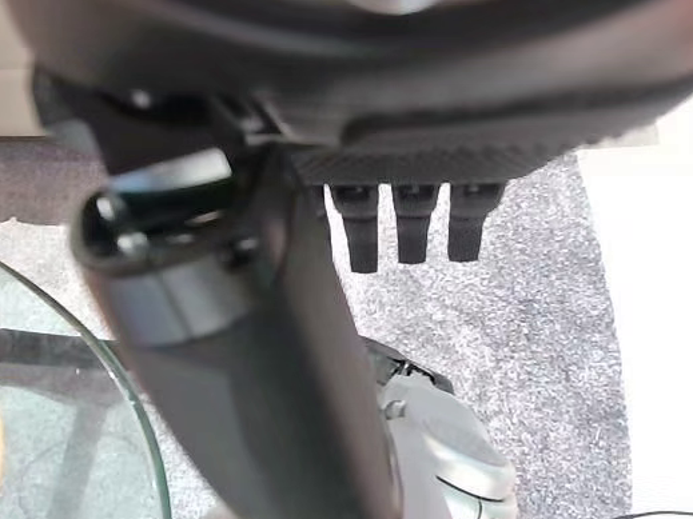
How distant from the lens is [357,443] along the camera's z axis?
0.076m

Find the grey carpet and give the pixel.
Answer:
(537, 310)

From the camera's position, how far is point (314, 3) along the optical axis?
0.147 feet

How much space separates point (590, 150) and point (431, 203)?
2.049 feet

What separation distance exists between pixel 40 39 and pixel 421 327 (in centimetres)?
55.9

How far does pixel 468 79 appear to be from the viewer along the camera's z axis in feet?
0.162

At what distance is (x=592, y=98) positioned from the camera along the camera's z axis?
5.1 cm

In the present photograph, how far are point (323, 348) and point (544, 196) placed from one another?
2.084 feet

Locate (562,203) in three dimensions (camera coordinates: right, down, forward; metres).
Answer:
(0.329, -0.086, 0.606)

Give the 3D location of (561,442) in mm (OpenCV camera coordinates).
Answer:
(292, 248, 513)

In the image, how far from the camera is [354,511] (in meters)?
0.080

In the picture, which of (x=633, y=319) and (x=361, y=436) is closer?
(x=361, y=436)

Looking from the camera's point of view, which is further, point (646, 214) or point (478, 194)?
point (646, 214)

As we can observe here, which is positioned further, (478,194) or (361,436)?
(478,194)

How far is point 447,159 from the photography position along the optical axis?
7.8cm

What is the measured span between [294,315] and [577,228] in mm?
641

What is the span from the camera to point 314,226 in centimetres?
6.9

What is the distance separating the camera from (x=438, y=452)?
0.252 metres
